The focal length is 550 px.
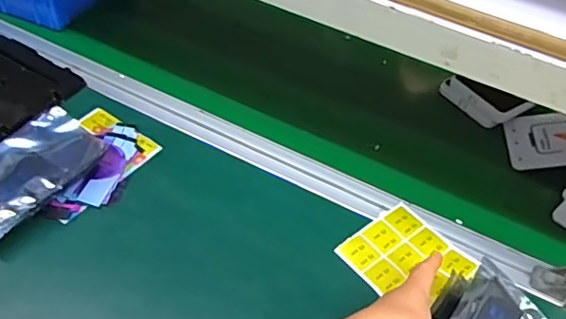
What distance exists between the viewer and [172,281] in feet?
1.66

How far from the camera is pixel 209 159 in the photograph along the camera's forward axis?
0.61 m

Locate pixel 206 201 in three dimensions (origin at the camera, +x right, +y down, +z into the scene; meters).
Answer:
(-0.080, 0.045, 0.564)

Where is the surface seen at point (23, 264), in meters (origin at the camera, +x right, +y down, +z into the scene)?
(-0.246, 0.100, 0.510)

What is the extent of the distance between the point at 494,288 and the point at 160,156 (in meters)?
0.37

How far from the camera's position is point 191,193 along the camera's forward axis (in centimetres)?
57.0

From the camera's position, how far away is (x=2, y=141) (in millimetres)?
577

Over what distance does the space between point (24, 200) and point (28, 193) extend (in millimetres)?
19

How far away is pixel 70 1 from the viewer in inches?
29.93

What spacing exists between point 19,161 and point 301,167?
0.30 metres

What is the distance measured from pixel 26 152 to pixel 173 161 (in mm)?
150

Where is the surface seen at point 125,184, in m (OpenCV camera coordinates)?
(-0.168, 0.028, 0.583)

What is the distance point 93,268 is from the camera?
506 mm

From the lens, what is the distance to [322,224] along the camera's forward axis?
0.56 meters

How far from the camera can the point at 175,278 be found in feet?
1.66

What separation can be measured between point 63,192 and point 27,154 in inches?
2.27

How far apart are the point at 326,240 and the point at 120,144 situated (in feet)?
0.83

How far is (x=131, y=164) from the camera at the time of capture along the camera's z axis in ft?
1.97
